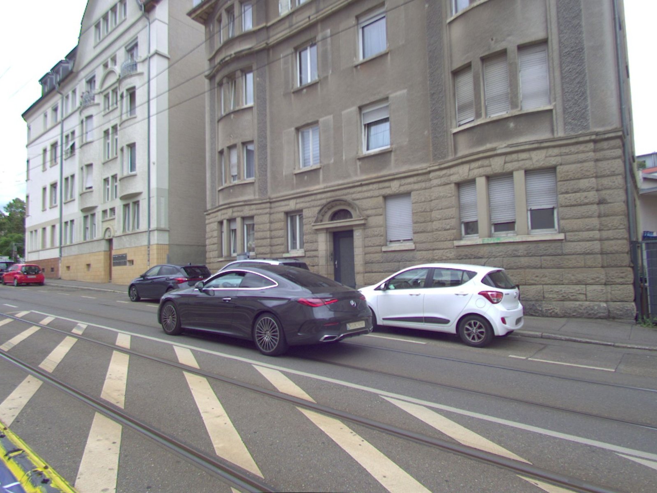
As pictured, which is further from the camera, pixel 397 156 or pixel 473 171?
pixel 397 156

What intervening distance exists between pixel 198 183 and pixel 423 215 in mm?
15866

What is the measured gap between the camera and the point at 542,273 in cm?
1039

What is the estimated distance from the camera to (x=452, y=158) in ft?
39.8

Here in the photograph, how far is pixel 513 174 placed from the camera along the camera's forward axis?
11018mm

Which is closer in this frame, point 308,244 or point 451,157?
point 451,157

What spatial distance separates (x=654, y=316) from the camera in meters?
9.68

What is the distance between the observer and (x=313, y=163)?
53.6ft

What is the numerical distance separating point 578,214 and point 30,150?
42.9 metres

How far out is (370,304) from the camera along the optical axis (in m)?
5.65

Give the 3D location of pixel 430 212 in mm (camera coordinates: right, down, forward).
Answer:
(3093, -1012, 12663)

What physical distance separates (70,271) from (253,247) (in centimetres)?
1963

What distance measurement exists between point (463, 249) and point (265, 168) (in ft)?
29.3

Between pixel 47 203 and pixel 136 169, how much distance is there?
614 inches

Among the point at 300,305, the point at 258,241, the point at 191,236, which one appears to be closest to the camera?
the point at 300,305

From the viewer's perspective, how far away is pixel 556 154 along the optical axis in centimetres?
1043

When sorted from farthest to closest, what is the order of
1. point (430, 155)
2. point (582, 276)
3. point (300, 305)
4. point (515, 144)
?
1. point (430, 155)
2. point (515, 144)
3. point (582, 276)
4. point (300, 305)

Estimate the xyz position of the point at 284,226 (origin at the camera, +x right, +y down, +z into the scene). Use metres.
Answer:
(-1.78, -0.78, 16.52)

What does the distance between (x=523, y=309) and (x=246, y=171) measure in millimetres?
13191

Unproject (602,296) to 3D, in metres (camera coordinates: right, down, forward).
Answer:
(6.30, 1.13, 9.88)

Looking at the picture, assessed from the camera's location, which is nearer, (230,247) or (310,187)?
(310,187)

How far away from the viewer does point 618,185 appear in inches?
390

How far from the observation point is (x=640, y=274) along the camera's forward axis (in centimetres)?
981
